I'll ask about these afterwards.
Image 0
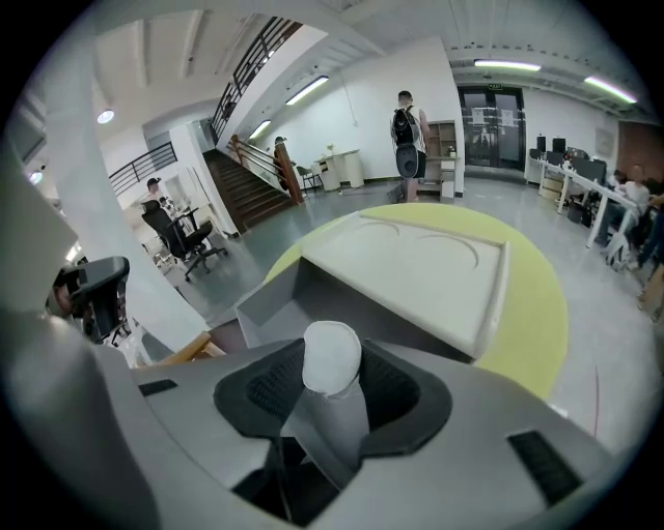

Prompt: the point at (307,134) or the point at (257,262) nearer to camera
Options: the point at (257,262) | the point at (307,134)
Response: the point at (257,262)

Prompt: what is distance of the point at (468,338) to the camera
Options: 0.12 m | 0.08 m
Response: 0.08 m

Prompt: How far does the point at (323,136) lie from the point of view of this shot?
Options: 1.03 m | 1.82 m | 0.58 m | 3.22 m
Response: 3.22 m

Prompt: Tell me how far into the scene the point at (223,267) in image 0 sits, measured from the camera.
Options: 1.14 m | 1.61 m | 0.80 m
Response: 1.61 m

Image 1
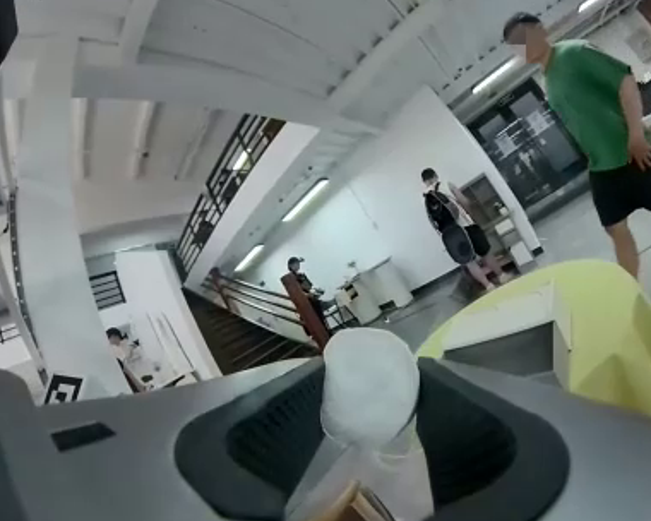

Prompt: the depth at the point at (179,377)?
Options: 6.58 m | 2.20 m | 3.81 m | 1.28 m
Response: 2.20 m

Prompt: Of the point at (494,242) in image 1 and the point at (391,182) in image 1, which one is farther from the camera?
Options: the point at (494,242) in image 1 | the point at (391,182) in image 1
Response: the point at (391,182) in image 1

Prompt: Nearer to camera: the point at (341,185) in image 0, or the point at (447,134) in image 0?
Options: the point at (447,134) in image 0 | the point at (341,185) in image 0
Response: the point at (447,134) in image 0

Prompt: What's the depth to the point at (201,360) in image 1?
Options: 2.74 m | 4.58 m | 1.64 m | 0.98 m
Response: 2.74 m

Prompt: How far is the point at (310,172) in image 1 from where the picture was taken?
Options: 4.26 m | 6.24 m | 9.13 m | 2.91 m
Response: 4.26 m

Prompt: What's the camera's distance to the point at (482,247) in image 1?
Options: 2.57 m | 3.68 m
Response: 2.57 m

